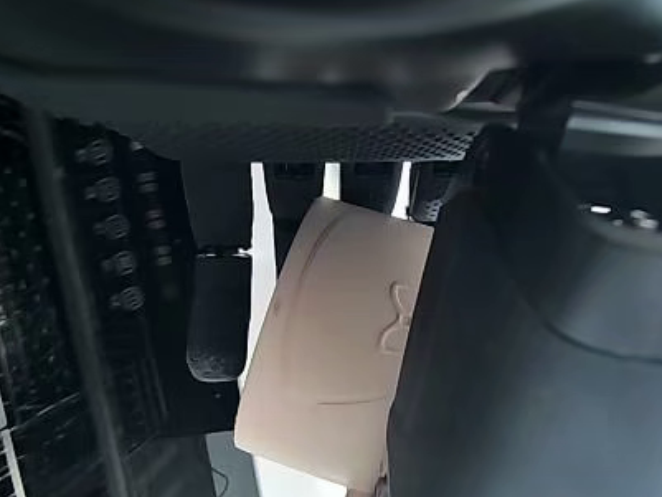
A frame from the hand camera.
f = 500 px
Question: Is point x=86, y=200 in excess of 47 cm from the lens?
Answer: No.

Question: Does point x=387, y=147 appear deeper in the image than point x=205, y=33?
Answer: Yes.

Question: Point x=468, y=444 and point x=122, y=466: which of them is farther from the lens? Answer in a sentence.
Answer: Point x=122, y=466 is farther.

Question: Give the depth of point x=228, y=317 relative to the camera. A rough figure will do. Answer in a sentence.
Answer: It's roughly 15 cm from the lens.

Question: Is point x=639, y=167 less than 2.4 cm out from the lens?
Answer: No.

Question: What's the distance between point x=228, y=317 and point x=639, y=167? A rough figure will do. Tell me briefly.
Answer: Close to 12 cm.

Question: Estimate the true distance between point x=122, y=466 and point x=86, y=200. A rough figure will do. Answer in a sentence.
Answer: It comes to 20 cm.

